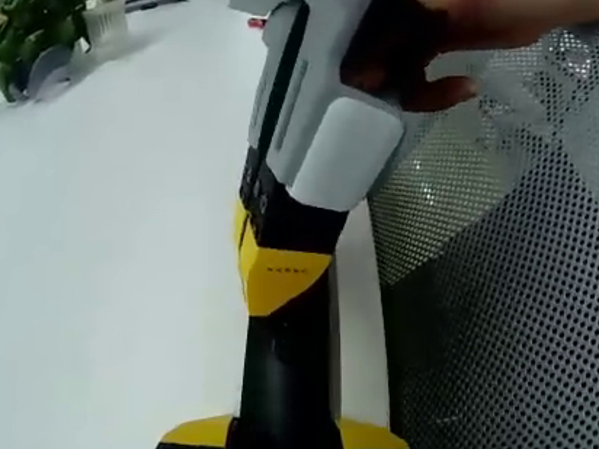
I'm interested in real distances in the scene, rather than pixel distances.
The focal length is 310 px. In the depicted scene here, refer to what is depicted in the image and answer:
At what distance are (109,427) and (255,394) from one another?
81mm

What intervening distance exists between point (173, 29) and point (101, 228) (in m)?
0.655

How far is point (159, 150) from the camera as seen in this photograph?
0.796ft

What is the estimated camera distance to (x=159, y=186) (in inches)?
8.33

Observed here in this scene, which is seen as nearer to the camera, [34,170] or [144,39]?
[34,170]

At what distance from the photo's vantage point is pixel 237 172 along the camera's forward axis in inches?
8.83

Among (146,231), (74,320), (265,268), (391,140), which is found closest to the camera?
(391,140)

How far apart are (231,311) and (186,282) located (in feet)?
0.106

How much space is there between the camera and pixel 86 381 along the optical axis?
0.116 metres

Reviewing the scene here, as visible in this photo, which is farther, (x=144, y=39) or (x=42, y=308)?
(x=144, y=39)

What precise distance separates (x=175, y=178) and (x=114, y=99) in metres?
0.223

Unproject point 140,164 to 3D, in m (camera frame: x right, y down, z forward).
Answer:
(-0.131, -0.053, 0.230)

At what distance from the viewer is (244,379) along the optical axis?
111 millimetres

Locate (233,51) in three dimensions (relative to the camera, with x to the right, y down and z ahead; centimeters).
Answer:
(-10.2, -28.4, 43.4)

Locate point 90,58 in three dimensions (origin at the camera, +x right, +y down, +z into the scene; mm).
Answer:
(-417, -363, 458)

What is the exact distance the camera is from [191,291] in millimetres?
157

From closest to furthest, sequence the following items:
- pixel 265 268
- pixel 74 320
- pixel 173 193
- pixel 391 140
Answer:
pixel 391 140
pixel 265 268
pixel 74 320
pixel 173 193

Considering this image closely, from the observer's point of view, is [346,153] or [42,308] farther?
[42,308]

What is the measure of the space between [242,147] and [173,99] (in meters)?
0.141

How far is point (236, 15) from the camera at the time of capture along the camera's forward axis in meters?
0.690

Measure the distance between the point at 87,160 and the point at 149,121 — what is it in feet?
0.247

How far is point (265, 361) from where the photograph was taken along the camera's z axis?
11.2 cm

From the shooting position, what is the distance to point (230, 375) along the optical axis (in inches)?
5.08
